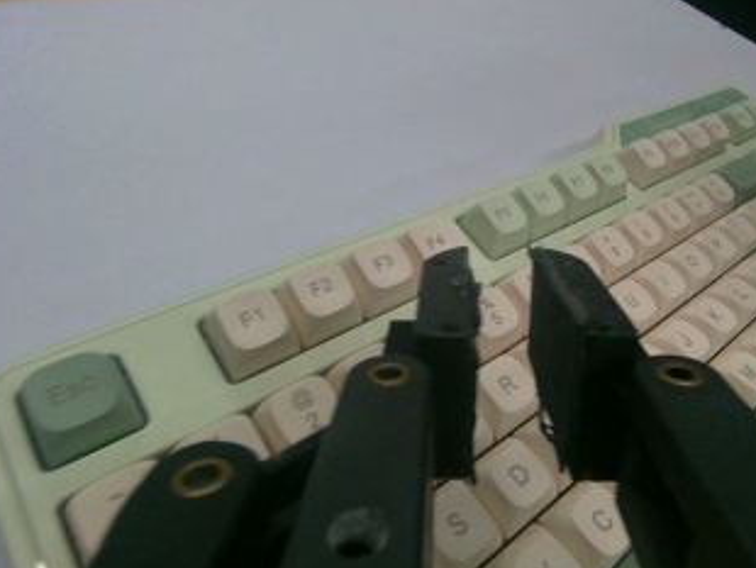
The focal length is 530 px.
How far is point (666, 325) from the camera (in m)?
0.167
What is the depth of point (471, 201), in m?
0.182
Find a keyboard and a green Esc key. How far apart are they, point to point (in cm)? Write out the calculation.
Keyboard: pixel (732, 271), depth: about 19.4 cm
Green Esc key: pixel (81, 408), depth: about 10.3 cm
Difference across the image: about 17.9 cm
Depth difference = 19.4 - 10.3 = 9.1 cm
Distance = sqrt(difference across the image^2 + depth difference^2) = sqrt(17.9^2 + 9.1^2) = 20.1 cm
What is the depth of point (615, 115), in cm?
31.6
